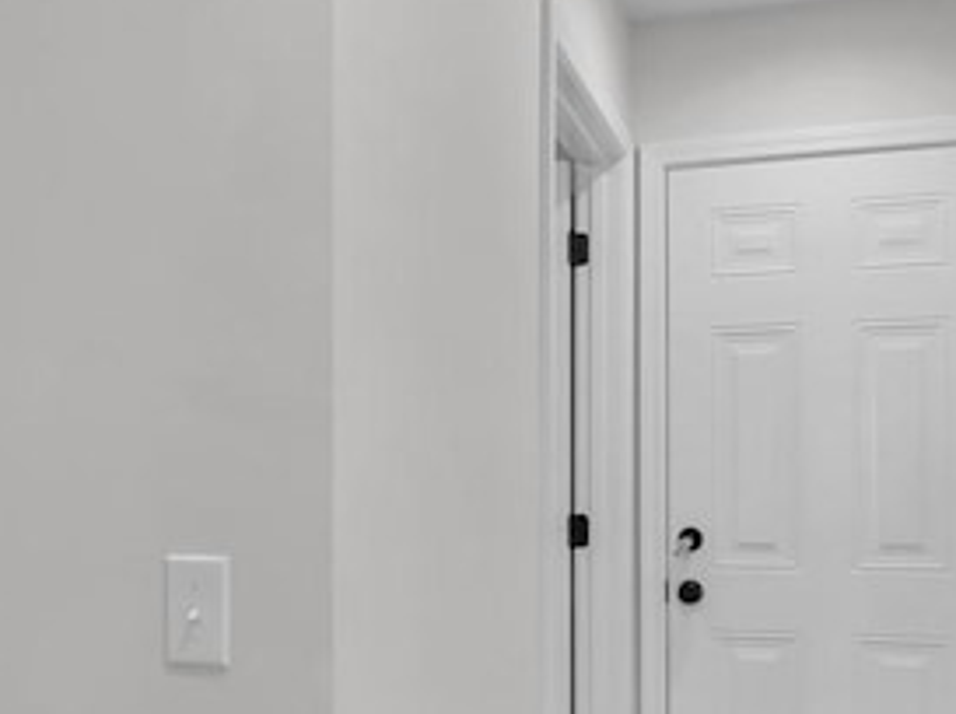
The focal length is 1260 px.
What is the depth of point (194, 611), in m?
1.44
